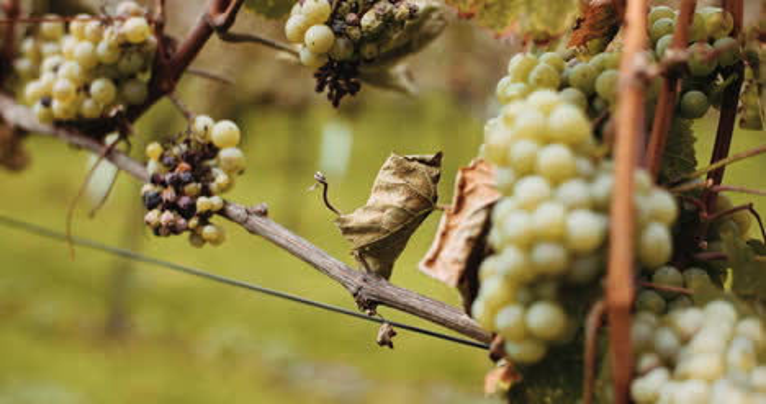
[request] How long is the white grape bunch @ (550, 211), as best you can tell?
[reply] 13.5 centimeters
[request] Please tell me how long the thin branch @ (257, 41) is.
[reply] 6.0 centimeters
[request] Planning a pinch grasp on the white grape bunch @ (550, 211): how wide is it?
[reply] 8.1 centimeters
